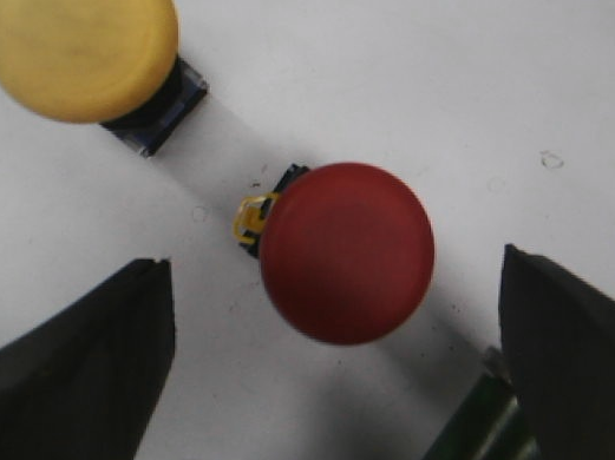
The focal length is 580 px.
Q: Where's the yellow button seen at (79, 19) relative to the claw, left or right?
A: left
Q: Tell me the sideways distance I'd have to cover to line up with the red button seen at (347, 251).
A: Roughly 0.3 cm right.
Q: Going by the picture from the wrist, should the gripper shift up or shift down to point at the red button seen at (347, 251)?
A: Up from the camera's view.
